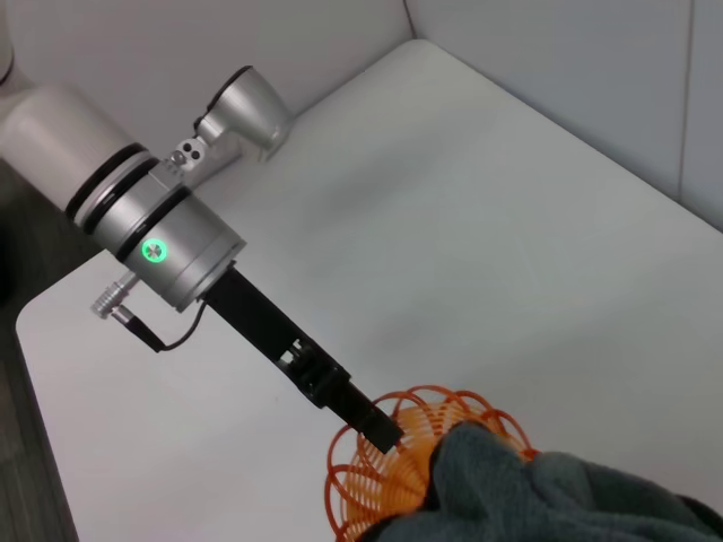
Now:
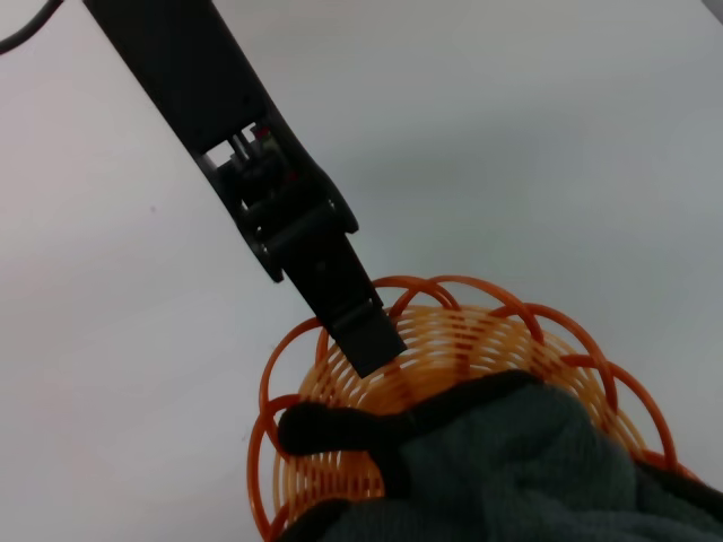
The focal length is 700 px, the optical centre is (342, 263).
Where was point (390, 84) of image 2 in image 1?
[403, 277]
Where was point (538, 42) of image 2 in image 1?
[492, 227]
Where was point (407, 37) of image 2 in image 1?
[408, 246]
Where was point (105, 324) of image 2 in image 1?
[257, 473]
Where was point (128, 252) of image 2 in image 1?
[262, 424]
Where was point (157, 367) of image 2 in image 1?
[293, 494]
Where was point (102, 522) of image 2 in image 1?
out of view
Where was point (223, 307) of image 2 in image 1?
[325, 446]
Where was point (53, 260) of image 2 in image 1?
[219, 440]
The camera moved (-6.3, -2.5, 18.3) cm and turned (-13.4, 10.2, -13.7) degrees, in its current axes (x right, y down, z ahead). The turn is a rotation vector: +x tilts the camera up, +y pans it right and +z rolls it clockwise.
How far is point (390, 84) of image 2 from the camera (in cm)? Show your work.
Match in image 1: (403, 277)
Lens distortion: small
With the camera's turn undone = (403, 277) rotated by (13.4, -10.2, 13.7) degrees = (293, 111)
Disparity in x = 293 − 390 = -97 px
Pixels from centre = 293 − 342 = -49 px
Depth = (focal length × move right − pixels from centre × move ahead) ÷ disparity = (700 × (-6.3) − (-49) × 18.3) ÷ (-97) = (-4410 − (-896.7)) ÷ (-97) = -3513.3 ÷ (-97) = 36.2 cm
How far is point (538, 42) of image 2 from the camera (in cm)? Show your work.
Match in image 1: (492, 227)
Lens distortion: small
With the camera's turn undone = (492, 227) rotated by (13.4, -10.2, 13.7) degrees = (393, 85)
Disparity in x = 393 − 538 = -145 px
Pixels from centre = 393 − 342 = 51 px
Depth = (focal length × move right − pixels from centre × move ahead) ÷ disparity = (700 × (-6.3) − 51 × 18.3) ÷ (-145) = (-4410 − 933.3) ÷ (-145) = -5343.3 ÷ (-145) = 36.9 cm
